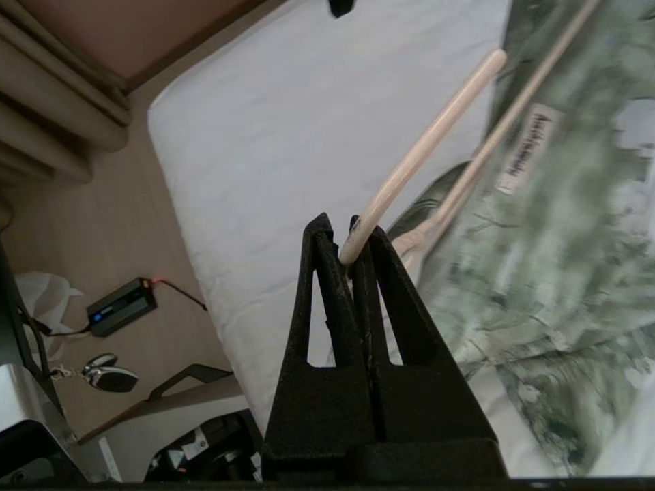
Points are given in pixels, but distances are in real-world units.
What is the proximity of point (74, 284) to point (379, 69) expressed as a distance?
127.8 cm

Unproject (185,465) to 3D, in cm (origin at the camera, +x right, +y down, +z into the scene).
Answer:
(-32.1, 49.8, 97.7)

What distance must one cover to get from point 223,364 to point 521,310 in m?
0.954

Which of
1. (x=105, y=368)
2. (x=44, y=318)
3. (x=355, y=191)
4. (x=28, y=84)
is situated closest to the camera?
(x=105, y=368)

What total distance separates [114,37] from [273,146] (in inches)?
44.98

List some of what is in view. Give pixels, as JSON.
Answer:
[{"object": "shirt", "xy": [562, 205]}]

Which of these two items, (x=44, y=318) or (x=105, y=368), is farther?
(x=44, y=318)

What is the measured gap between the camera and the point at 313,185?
66.8 centimetres

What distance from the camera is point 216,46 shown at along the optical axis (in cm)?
169.2

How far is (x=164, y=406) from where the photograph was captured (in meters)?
0.997

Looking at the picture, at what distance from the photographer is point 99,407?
1298 millimetres

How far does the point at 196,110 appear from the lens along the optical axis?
29.87 inches

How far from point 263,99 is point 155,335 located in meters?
0.903

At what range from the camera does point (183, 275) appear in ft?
4.528

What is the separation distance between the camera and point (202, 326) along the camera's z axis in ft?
4.310

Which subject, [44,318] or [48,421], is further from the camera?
[44,318]

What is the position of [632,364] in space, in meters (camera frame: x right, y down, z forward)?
(0.337, 0.132, 0.493)

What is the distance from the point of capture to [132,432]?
3.254 feet
